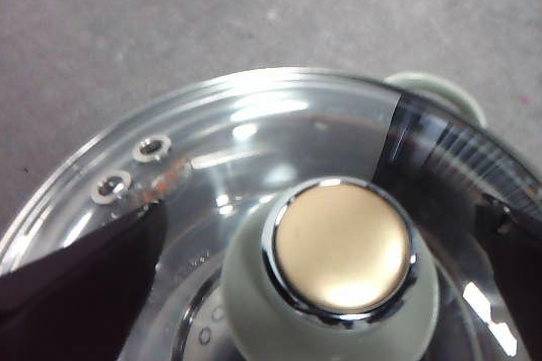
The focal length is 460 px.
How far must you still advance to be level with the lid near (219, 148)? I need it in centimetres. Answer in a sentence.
To be level with the lid near (219, 148), the gripper must still advance 9.2 cm.
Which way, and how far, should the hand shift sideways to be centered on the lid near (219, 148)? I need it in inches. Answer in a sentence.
Lining my fingers up with the lid near (219, 148) takes a sideways move of 2.0 in to the left.
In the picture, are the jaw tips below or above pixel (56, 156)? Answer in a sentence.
In the picture, the jaw tips are below pixel (56, 156).
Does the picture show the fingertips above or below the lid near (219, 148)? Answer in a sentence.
In the picture, the fingertips are below the lid near (219, 148).
